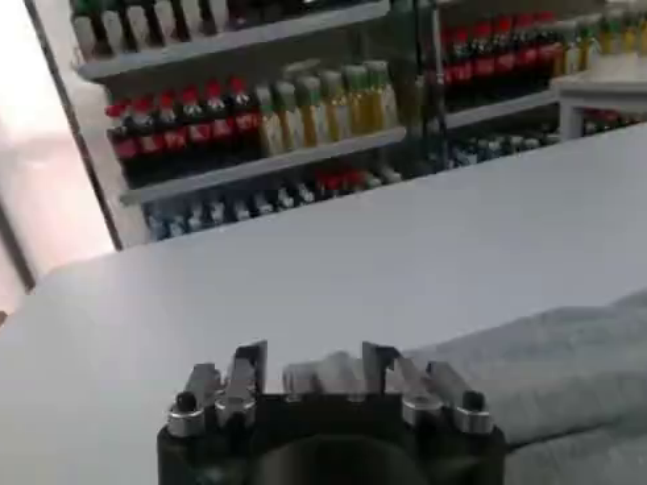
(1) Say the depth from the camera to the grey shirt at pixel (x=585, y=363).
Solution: 24.6 centimeters.
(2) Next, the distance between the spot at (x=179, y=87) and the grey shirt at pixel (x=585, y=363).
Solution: 150.4 centimeters.
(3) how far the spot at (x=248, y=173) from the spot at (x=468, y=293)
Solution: 102.8 centimeters.
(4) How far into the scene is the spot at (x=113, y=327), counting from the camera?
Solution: 38.1 centimeters.
